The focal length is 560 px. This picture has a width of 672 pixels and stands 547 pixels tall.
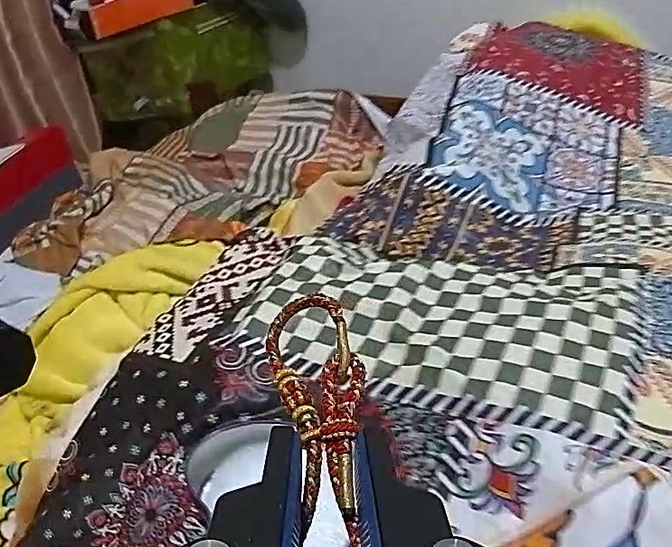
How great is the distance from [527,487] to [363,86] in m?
1.625

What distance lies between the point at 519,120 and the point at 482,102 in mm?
48

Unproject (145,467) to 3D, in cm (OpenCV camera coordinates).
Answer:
(-11.3, 11.4, 30.4)

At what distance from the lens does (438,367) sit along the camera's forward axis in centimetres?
30.9

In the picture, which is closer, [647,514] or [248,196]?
[647,514]

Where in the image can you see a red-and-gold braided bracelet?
[326, 406]

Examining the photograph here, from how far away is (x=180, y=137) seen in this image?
1.146 m

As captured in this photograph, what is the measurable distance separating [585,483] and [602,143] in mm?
484

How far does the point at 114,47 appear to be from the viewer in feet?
4.737

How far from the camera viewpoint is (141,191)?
86.7 cm

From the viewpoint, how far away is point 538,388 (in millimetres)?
280

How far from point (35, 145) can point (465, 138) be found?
36.12 inches

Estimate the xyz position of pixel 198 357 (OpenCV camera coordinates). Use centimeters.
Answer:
(-9.0, 5.4, 35.6)

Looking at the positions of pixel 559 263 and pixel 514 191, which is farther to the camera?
pixel 514 191

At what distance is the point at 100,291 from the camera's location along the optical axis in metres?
0.492

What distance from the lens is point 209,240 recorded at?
760 millimetres

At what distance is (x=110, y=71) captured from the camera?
152.3 centimetres

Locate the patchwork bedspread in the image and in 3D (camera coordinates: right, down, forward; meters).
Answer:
(652,343), at (0.191, 0.039, 0.297)

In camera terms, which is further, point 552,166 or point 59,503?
point 552,166
